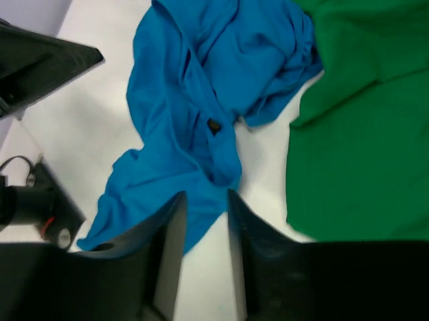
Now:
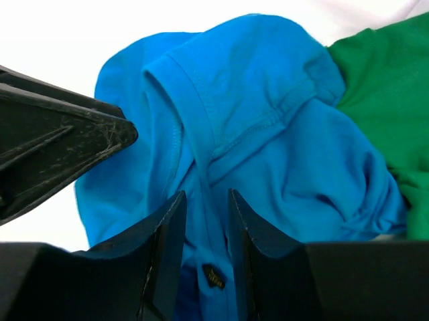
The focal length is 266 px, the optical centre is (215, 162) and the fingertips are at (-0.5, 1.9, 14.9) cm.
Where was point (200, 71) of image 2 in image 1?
out of view
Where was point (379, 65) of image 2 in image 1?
out of view
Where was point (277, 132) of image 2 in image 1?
[232, 15]
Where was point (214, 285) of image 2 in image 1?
[216, 132]
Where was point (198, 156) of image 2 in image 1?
[190, 46]
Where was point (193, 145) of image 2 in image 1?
[186, 40]
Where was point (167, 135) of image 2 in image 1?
[172, 40]
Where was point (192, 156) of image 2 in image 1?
[187, 47]
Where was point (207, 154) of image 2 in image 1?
[193, 40]
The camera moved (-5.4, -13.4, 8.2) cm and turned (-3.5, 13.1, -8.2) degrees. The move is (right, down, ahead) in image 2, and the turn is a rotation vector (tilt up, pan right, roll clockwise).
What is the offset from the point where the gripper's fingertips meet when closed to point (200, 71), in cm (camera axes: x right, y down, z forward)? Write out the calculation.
Same point in image 1: out of view, so can't triangulate
Depth by eye: about 14.8 cm
Right of the camera = (x - centre x) * depth / focal length = (200 - 215) * 14.8 / 266 = -0.8 cm
Down from the camera = (y - centre y) * depth / focal length = (71 - 162) * 14.8 / 266 = -5.1 cm
From the fingertips = (right, down, depth) - fingertips = (-0.8, -5.1, 14.8) - (-0.5, 1.9, 14.9) = (-0.3, -7.0, -0.1) cm
Between the fingers? no
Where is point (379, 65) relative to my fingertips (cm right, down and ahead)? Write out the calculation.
Same point in image 1: out of view, so can't triangulate
Depth by eye: about 16.2 cm
Right of the camera = (x - centre x) * depth / focal length = (379 - 215) * 16.2 / 266 = 10.0 cm
Down from the camera = (y - centre y) * depth / focal length = (65 - 162) * 16.2 / 266 = -5.9 cm
From the fingertips = (right, down, depth) - fingertips = (10.0, -5.9, 16.2) - (-0.5, 1.9, 14.9) = (10.5, -7.8, 1.3) cm
Between the fingers? no
